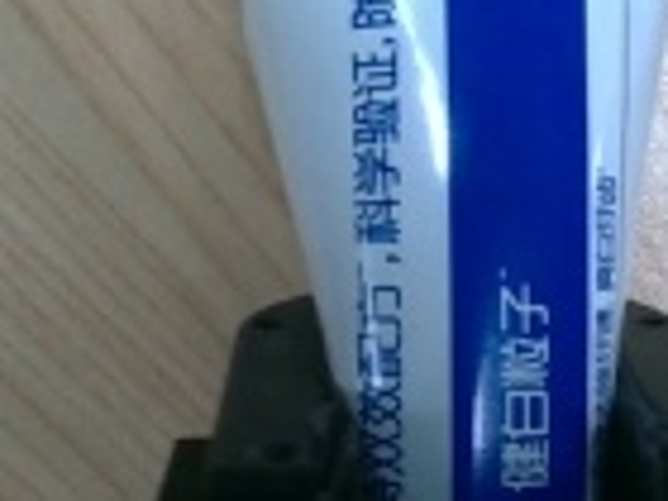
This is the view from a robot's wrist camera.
* **the spot at pixel (250, 298) or the tube seen at (474, 107) farther away:** the spot at pixel (250, 298)
* **estimated depth of the spot at pixel (198, 11):** 0.12 meters
* **closest to lens, the spot at pixel (202, 322) or the spot at pixel (398, 193):** the spot at pixel (398, 193)
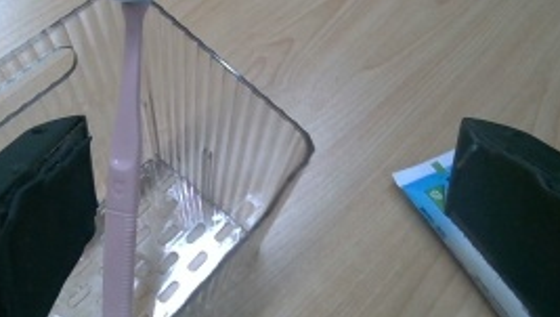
* **the pink toothbrush seen at (124, 158) or the spot at pixel (475, 309) farther away:** the spot at pixel (475, 309)
* **estimated depth of the spot at pixel (61, 61):** 0.15 meters
* **closest to lens, the spot at pixel (185, 129) or the spot at pixel (548, 135):** the spot at pixel (185, 129)
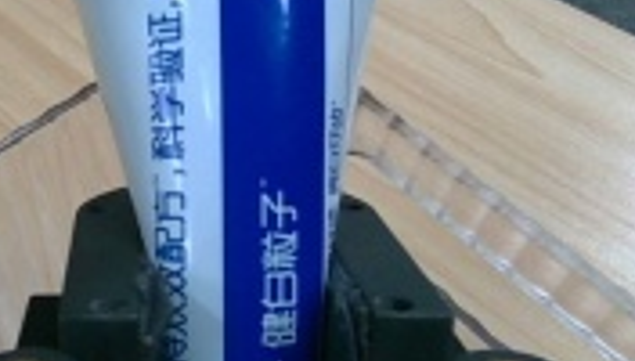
* **the spot at pixel (229, 182) or the spot at pixel (478, 52) farther away:** the spot at pixel (478, 52)
* **estimated depth of the tube seen at (236, 99):** 0.08 meters
* **closest to lens, the spot at pixel (120, 265) or the spot at pixel (456, 286):** the spot at pixel (120, 265)
